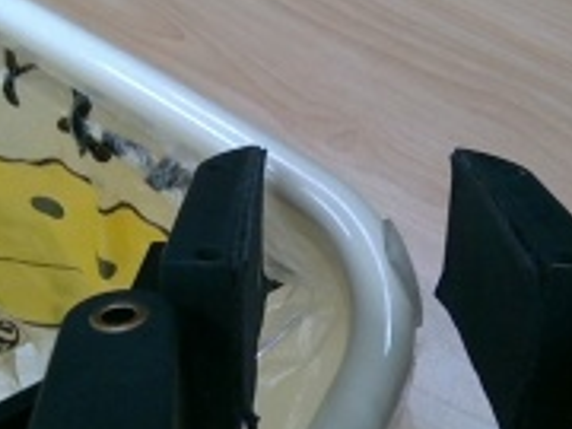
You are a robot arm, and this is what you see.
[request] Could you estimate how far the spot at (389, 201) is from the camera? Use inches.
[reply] 11.4
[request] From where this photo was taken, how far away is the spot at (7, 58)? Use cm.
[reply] 13.3
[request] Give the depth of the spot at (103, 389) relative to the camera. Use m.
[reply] 0.061
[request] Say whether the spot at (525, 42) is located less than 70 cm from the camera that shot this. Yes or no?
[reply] Yes.
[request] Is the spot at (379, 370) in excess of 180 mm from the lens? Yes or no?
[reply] No.
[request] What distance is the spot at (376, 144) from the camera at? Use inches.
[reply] 12.1
